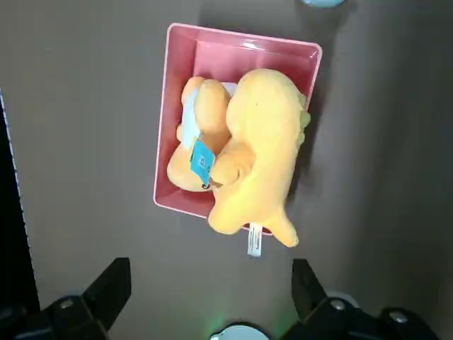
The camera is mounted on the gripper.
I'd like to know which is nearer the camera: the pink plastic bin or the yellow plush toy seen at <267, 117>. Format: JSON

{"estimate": "yellow plush toy"}

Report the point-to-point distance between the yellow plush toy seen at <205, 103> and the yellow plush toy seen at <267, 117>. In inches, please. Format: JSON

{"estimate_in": 4.0}

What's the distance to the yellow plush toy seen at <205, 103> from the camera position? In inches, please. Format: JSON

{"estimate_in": 16.4}

